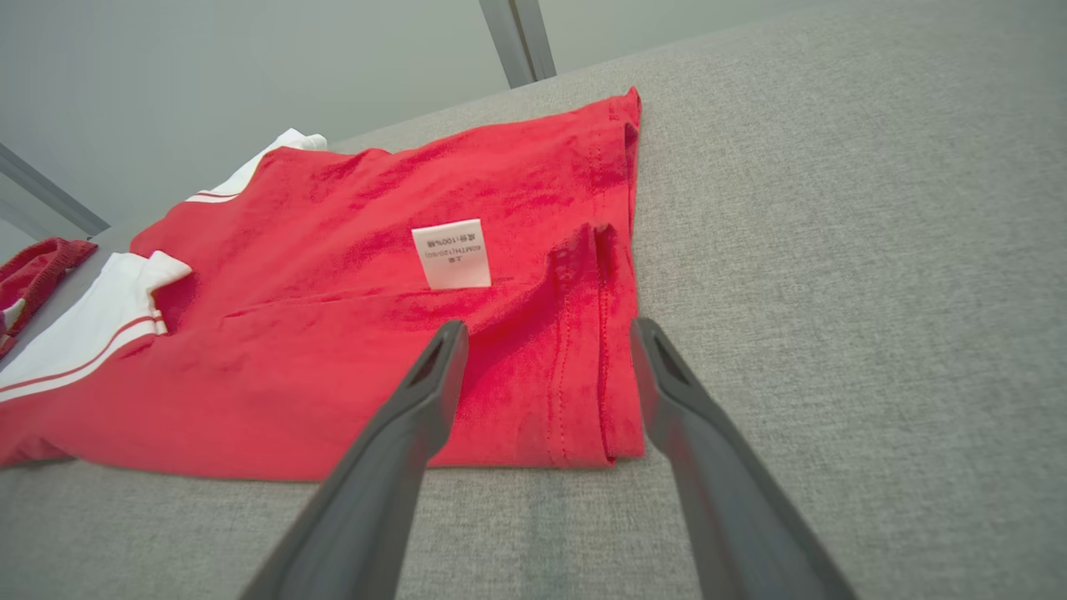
A grasp on the white care label requires a jaw opening of about 1.0 in.
As far as I can tell, the white care label is 6.3 in from the camera.
Of the grey cushion and the garment at column 305, row 313, the camera is farther from the garment.
